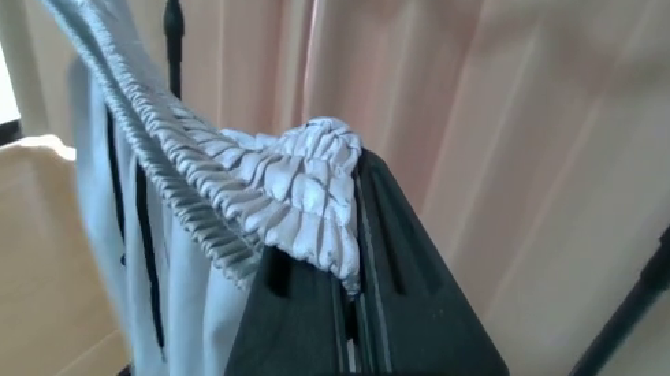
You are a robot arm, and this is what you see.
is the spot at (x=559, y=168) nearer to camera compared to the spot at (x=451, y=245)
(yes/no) yes
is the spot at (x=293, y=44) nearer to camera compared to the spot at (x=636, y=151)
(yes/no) no
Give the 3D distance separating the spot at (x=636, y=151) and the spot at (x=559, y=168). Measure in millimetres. 99 mm
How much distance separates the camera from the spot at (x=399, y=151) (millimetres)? 801 mm
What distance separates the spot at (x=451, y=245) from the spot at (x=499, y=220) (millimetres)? 113 mm
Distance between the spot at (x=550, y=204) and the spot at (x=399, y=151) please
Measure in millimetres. 256 mm
